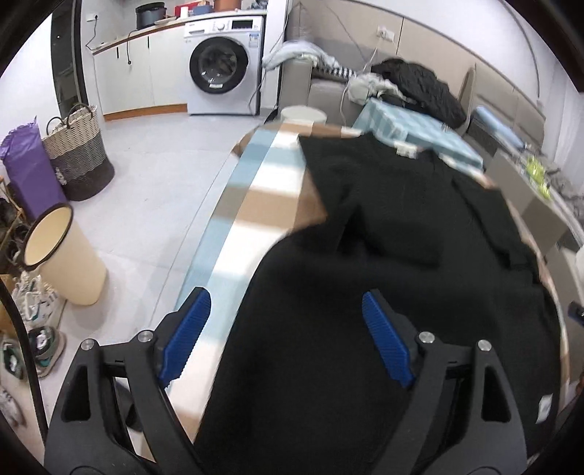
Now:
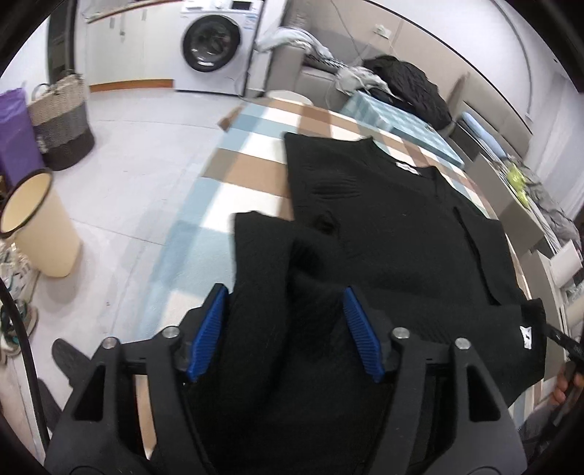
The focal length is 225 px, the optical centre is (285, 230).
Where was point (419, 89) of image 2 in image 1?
[430, 89]
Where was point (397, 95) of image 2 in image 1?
[409, 98]
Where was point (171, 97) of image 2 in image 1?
[186, 121]
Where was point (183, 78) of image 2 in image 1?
[196, 101]
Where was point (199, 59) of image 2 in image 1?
[209, 82]
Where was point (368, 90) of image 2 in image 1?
[379, 97]
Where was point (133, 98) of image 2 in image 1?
[148, 124]
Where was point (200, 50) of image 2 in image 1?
[209, 72]
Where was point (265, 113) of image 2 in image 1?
[276, 139]
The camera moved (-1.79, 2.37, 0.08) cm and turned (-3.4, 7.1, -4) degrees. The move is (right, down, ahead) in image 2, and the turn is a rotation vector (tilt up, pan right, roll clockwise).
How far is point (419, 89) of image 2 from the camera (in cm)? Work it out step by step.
Same point in image 1: (430, 89)
Lens distortion: too large to triangulate
Depth ~ 124.7 cm
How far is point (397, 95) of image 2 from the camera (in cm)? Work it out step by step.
Same point in image 1: (409, 98)
Lens distortion: too large to triangulate
Depth ~ 127.9 cm
